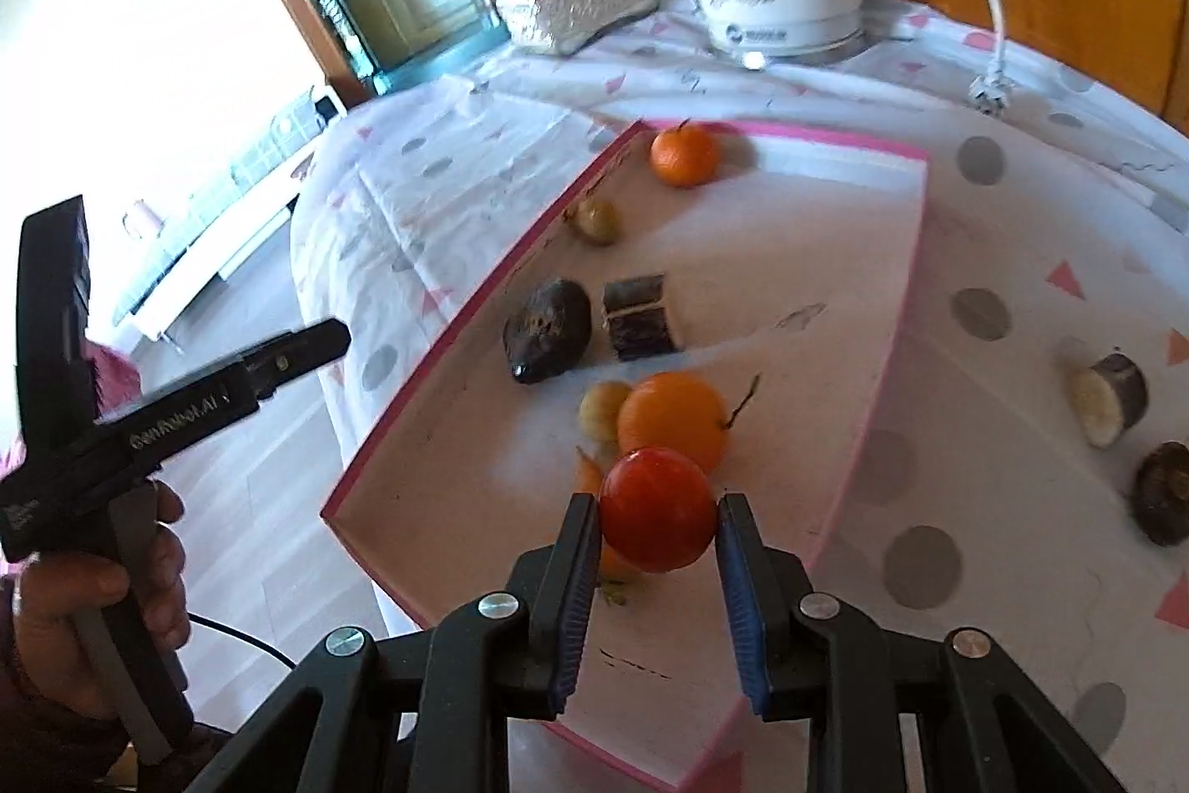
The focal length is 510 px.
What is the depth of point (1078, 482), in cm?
15.0
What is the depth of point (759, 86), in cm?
34.1
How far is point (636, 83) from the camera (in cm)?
40.9
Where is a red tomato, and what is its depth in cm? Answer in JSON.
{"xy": [656, 502], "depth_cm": 11.3}
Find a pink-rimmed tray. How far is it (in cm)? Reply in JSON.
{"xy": [786, 261], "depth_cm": 24.2}
